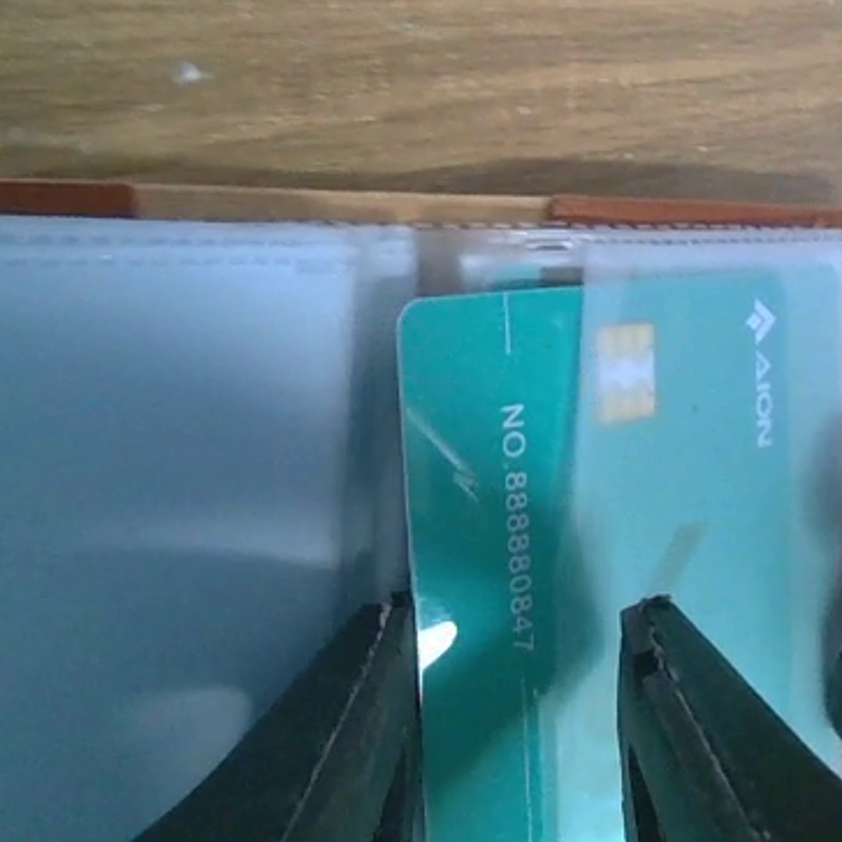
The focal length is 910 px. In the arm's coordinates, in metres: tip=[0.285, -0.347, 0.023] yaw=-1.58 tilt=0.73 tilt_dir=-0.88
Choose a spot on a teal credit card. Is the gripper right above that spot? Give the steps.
Teal credit card: pixel (724, 490)
Where the gripper would land: (512, 657)
Gap right in the image ≈ 0.032 m
Gap up in the image ≈ 0.014 m
Image right, in the arm's axes = (cos(yaw), sin(yaw)) = (cos(-1.58), sin(-1.58)) = (-0.009, -1.000)
Image up, in the arm's axes = (-sin(yaw), cos(yaw)) = (1.000, -0.009)
Move = gap right * image right + gap up * image up = 0.032 * (-0.009, -1.000) + 0.014 * (1.000, -0.009) = (0.014, -0.032) m
Goal = tip + move = (0.285, -0.347) + (0.014, -0.032) = (0.299, -0.379) m
Length of the move = sqrt(0.014^2 + (-0.032)^2) = 0.035 m
Lined up (within 0.02 m)? 0.035 >= 0.02, so no
